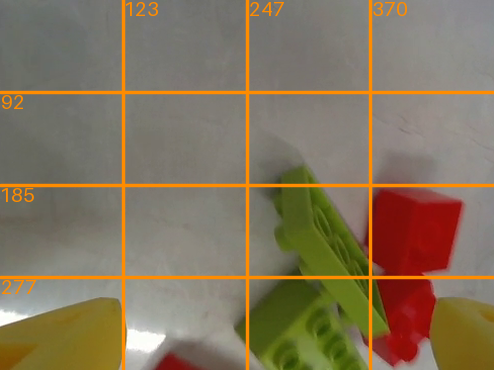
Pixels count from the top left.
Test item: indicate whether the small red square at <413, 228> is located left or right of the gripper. right
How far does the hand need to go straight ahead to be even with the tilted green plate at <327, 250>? approximately 1in
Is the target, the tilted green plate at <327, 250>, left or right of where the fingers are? right
